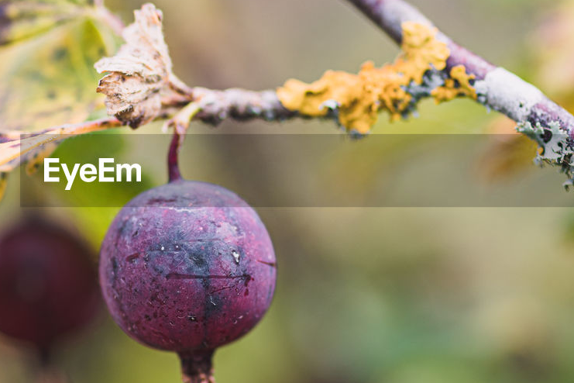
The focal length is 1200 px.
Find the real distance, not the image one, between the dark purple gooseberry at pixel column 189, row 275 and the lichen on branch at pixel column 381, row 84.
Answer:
Around 2.4 centimetres
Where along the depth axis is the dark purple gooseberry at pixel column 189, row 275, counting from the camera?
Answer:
Around 9.1 centimetres
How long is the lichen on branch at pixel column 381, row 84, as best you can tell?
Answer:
Around 1.5 centimetres
